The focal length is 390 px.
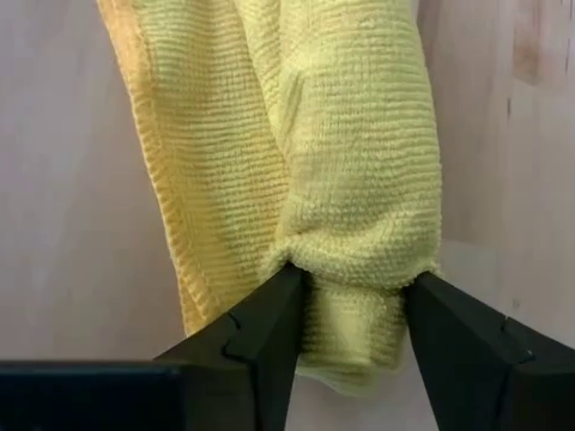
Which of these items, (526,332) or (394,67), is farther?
(394,67)

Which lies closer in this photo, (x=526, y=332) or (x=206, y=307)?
(x=526, y=332)

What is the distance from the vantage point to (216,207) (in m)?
0.107

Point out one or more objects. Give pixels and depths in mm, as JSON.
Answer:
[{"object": "yellow towel", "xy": [345, 180], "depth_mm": 92}]

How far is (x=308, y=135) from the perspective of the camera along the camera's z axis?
0.096 m

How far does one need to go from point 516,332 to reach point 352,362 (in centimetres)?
4.0

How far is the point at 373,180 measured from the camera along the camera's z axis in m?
0.091

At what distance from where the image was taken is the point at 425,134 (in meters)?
0.093

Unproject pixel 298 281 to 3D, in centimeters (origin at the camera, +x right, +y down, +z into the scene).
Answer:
(0.3, 1.6, 9.4)

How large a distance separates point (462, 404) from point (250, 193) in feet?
0.231

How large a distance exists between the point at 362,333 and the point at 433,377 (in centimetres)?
1.8

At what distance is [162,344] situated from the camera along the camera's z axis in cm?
10.9

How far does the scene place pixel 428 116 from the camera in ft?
0.307

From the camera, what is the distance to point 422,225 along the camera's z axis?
0.297 ft

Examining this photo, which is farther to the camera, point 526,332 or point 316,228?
point 316,228

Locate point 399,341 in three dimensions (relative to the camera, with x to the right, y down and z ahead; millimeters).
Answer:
(28, 32, 94)

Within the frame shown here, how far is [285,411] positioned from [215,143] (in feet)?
0.230

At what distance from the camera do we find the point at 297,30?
10.1 cm
